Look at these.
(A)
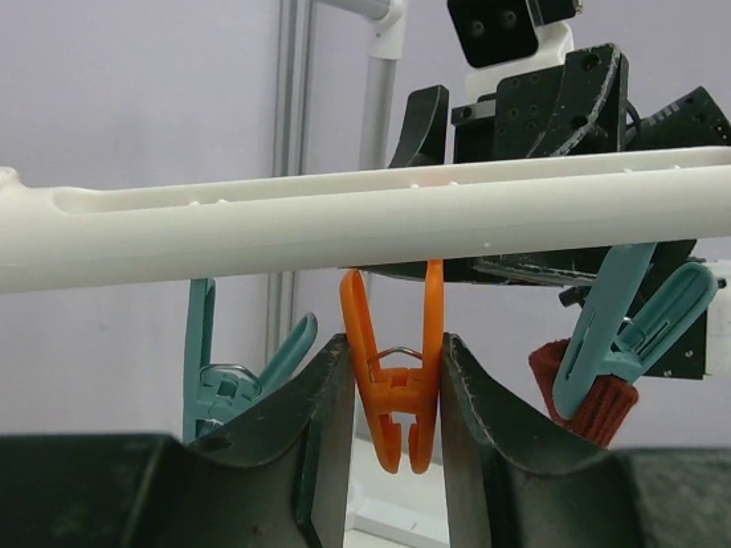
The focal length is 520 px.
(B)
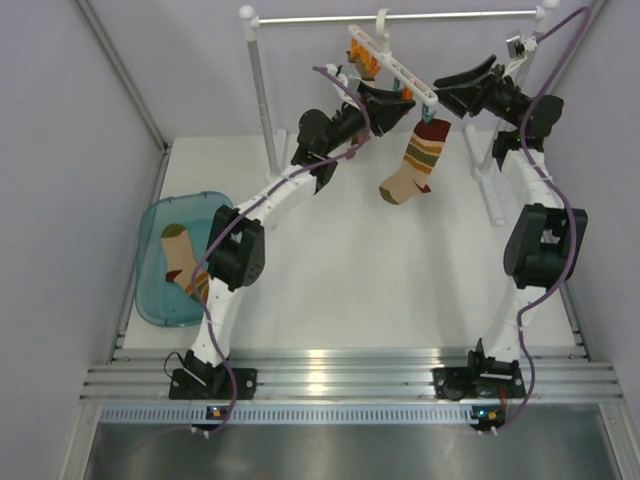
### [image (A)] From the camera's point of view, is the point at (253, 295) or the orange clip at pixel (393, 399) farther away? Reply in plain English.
The point at (253, 295).

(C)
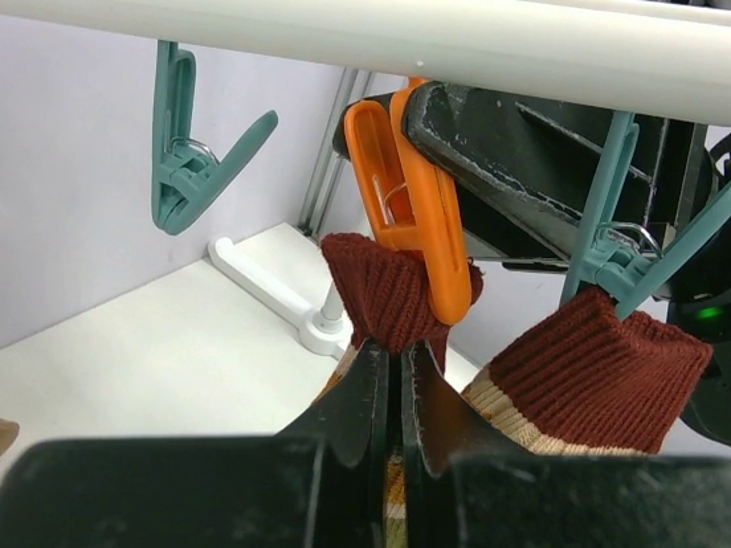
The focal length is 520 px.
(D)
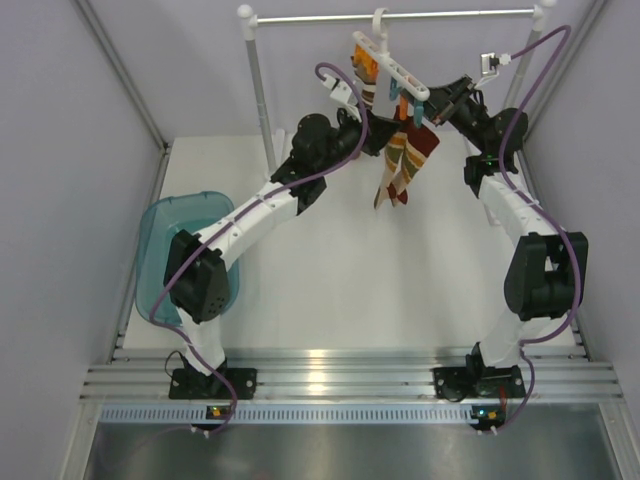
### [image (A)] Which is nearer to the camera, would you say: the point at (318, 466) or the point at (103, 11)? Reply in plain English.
I'd say the point at (318, 466).

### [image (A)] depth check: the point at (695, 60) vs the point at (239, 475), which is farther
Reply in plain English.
The more distant is the point at (695, 60).

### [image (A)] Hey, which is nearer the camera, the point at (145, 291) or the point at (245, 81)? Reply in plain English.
The point at (145, 291), it seems.

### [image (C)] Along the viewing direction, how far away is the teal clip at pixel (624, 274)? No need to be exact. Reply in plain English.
It's 12 cm away.

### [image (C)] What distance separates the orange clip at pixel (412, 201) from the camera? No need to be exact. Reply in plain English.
12 cm from the camera.

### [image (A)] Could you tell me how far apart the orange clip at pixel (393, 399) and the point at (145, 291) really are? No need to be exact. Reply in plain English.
Estimated: 41 cm.

